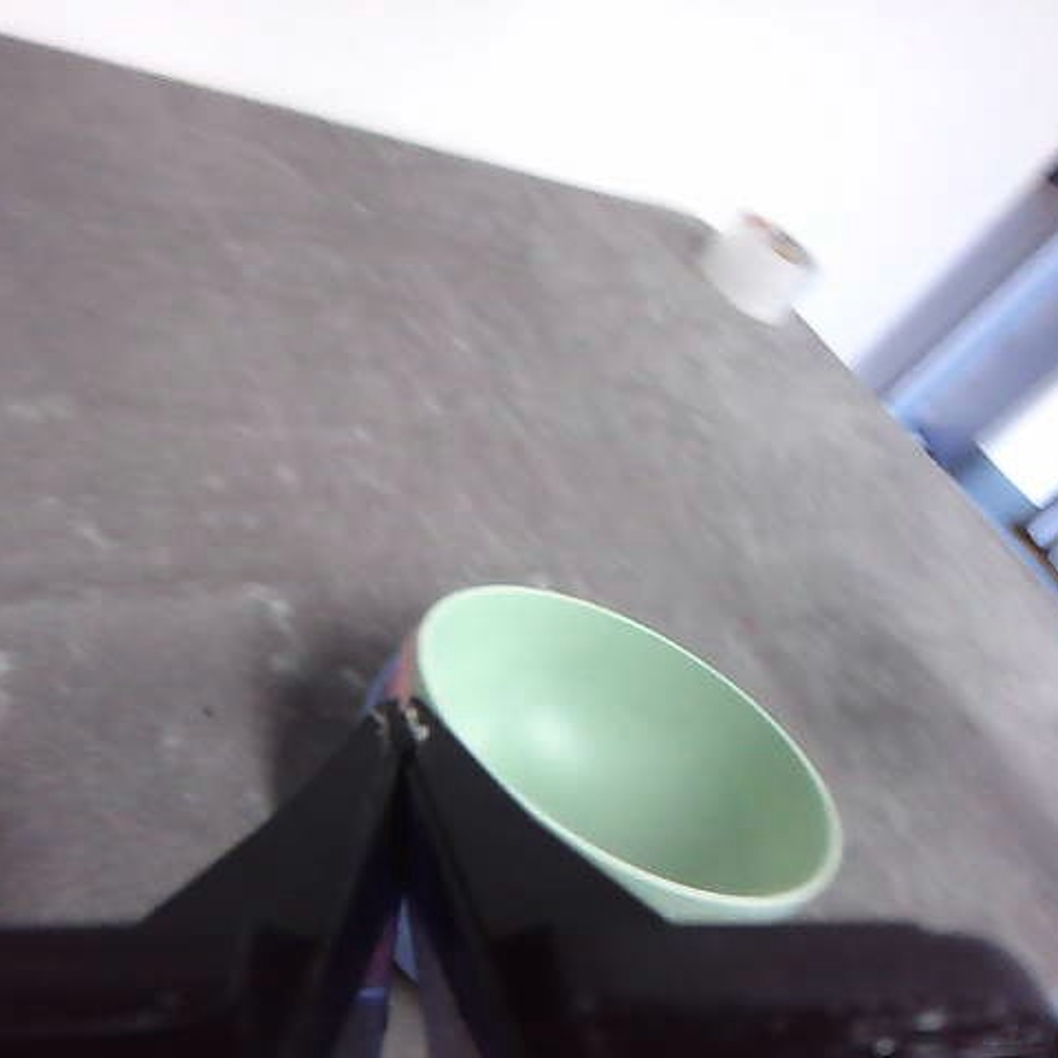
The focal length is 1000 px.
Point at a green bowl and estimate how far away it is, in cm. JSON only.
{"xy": [627, 743], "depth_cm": 40.9}
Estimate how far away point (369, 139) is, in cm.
87.1
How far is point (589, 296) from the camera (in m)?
0.871
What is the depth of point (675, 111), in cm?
104.2
